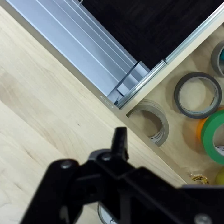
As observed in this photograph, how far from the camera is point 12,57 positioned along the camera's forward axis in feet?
1.147

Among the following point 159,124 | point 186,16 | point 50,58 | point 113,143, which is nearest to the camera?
point 113,143

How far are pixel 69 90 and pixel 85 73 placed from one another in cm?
7.6

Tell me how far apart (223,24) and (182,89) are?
0.147 metres

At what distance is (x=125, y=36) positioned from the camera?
1146 millimetres

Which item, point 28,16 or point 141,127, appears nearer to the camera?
point 28,16

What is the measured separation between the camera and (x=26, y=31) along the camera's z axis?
33.5 cm

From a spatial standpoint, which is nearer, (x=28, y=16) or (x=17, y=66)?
(x=17, y=66)

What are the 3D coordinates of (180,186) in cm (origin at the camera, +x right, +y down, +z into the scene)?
(11.2, 12.2, 36.2)

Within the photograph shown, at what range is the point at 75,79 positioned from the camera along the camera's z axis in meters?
0.343

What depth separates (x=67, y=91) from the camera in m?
0.351

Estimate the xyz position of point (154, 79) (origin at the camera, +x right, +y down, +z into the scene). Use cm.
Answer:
(7.5, -5.8, 40.2)

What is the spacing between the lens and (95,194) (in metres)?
0.118

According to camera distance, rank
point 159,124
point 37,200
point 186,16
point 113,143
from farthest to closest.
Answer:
point 186,16, point 159,124, point 113,143, point 37,200

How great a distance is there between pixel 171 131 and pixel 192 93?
0.096 m

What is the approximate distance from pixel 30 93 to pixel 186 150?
1.124ft

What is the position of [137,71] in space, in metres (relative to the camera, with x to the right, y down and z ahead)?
(0.095, -0.148, 0.826)

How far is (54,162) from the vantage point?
0.373ft

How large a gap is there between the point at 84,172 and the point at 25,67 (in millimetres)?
276

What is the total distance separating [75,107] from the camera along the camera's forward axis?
0.355 m

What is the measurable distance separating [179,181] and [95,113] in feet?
0.571

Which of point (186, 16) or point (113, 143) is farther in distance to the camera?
point (186, 16)

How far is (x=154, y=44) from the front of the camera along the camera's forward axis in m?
1.131
